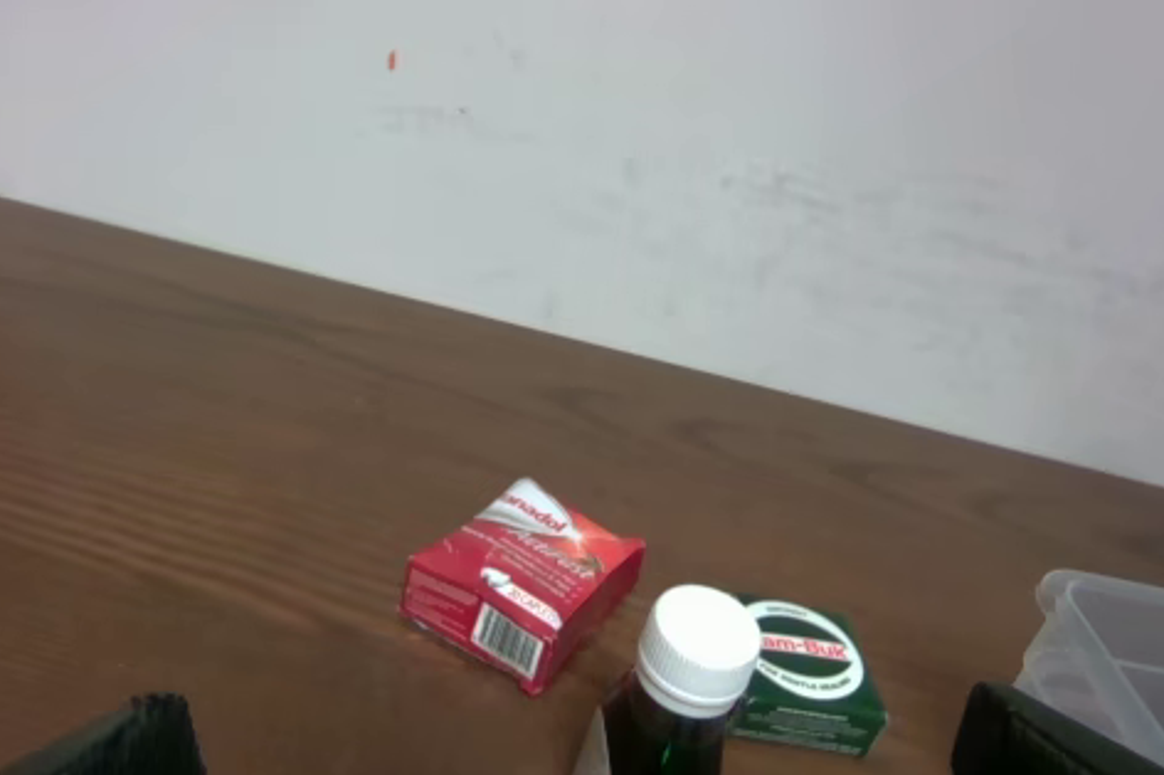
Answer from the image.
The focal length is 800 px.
The true width of the white cap is 2.9 cm.
When the white cap and the red box are compared by camera distance, the farther is the red box.
